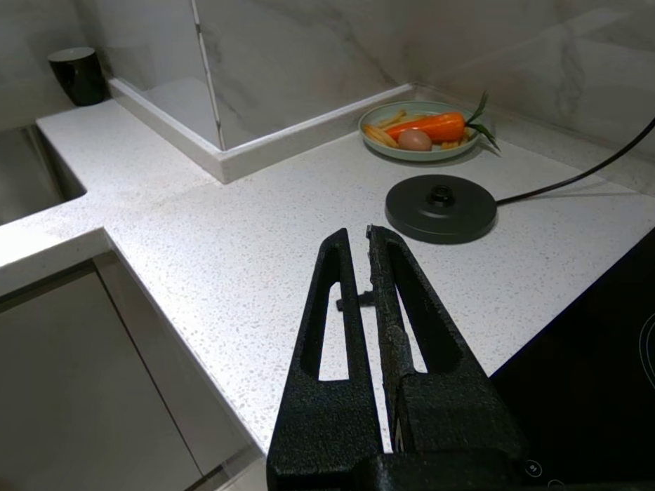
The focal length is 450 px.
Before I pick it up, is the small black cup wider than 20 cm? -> no
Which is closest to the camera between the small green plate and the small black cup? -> small green plate
